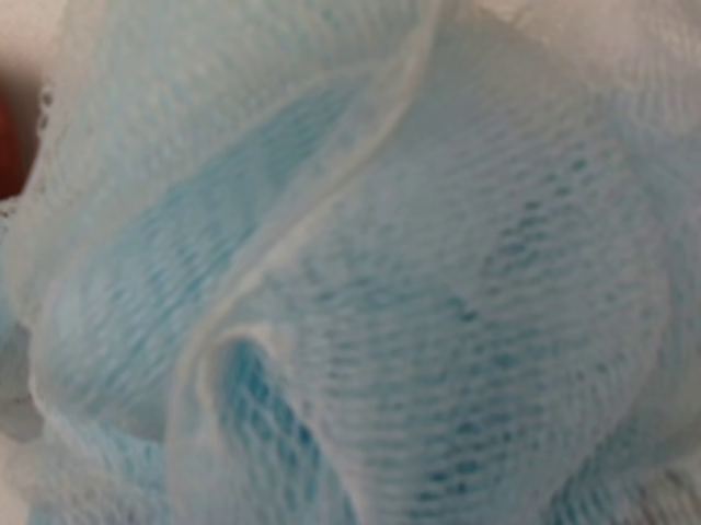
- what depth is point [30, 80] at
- 5.8 inches
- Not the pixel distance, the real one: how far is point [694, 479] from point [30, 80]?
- 5.9 inches
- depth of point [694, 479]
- 3.9 inches
